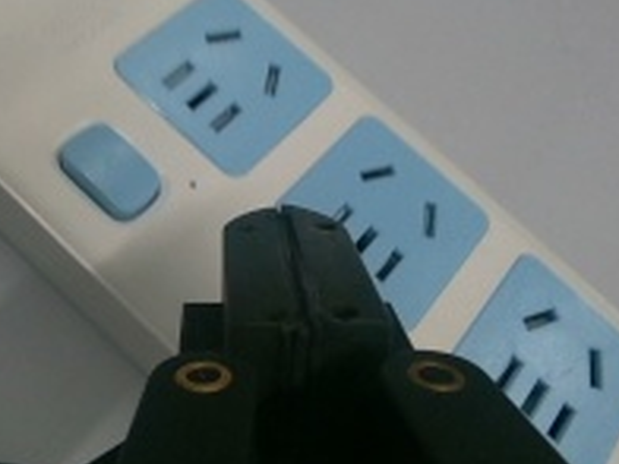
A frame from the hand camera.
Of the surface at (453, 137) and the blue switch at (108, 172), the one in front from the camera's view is the blue switch at (108, 172).
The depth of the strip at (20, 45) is 12.3 cm.
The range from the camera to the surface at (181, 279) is 11.9 cm.
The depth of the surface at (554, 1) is 22.7 cm.
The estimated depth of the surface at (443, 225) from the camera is 14.2 cm.
